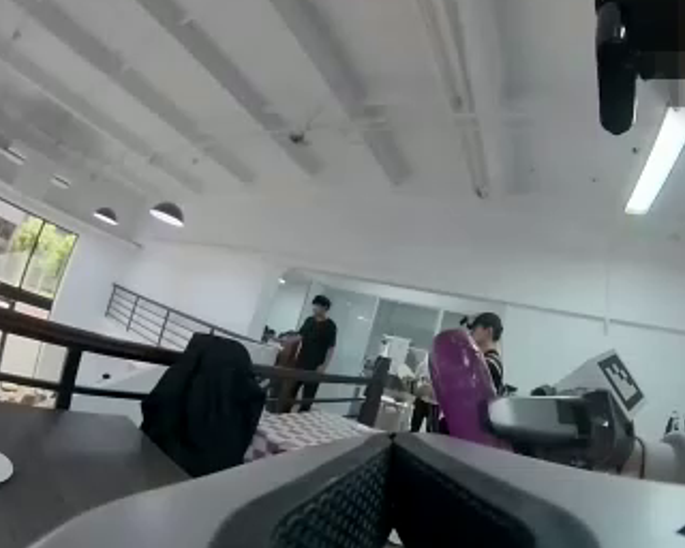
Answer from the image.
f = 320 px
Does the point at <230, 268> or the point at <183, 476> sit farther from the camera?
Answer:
the point at <230, 268>
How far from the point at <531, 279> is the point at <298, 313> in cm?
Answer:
417 centimetres
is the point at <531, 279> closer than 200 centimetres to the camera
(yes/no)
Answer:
no
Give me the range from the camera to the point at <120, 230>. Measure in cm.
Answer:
697 centimetres
